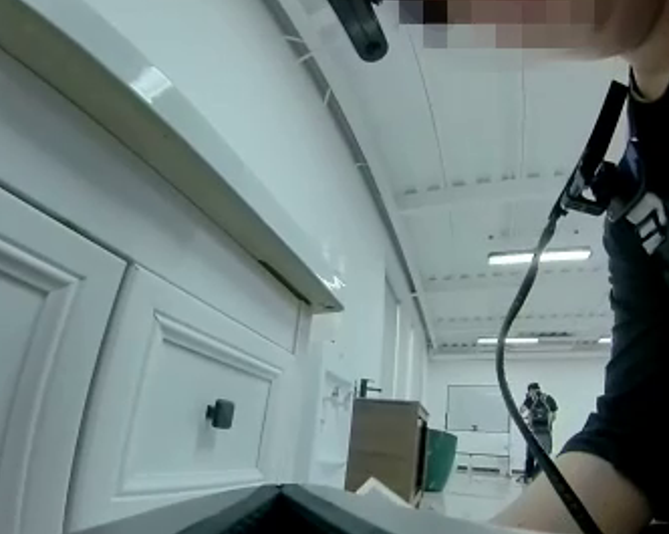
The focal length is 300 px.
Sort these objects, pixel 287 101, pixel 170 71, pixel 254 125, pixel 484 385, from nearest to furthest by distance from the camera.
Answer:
pixel 170 71 < pixel 254 125 < pixel 287 101 < pixel 484 385

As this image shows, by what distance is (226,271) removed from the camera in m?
0.33

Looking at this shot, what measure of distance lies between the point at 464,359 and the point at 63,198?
20.155 feet

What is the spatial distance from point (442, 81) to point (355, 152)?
0.95 m

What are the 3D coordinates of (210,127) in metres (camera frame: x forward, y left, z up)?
(0.268, 0.110, 0.135)

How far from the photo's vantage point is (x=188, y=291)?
0.27 m

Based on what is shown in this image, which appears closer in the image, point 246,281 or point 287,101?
point 246,281

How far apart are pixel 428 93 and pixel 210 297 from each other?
2.83m

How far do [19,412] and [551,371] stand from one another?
6.93 metres

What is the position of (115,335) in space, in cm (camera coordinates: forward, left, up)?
(18.7, 16.3, -4.5)

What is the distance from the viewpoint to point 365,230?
2885 mm

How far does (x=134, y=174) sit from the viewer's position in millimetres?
231

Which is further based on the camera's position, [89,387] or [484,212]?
[484,212]

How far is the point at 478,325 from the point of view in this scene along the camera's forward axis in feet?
17.21

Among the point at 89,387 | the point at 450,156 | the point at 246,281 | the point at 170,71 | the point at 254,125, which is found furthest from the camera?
the point at 450,156

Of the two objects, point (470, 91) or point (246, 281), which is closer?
point (246, 281)

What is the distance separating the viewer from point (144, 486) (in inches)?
6.70

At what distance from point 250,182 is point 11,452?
1.015 feet

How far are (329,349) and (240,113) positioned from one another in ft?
3.36

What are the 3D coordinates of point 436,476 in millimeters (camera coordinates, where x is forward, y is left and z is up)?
(2856, -1235, -2251)

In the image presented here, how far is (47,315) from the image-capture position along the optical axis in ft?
0.47

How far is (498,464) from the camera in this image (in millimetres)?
4657

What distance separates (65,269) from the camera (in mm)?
161
